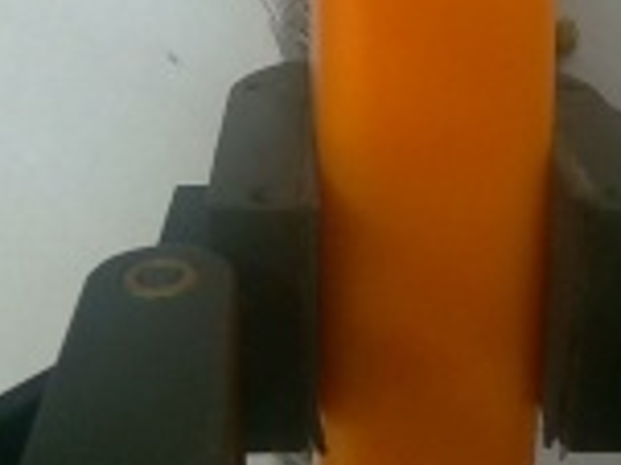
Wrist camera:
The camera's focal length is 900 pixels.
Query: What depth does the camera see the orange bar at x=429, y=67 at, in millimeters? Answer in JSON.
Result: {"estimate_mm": 78}
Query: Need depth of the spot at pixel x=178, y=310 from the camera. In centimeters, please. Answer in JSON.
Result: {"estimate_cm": 7.0}
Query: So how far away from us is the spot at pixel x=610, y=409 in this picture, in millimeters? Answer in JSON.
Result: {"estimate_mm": 82}
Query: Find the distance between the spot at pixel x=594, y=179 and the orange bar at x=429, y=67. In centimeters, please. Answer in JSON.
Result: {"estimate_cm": 1.8}
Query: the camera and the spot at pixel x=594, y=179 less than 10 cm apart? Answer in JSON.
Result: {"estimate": true}
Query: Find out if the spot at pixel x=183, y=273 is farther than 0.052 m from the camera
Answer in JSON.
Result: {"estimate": true}
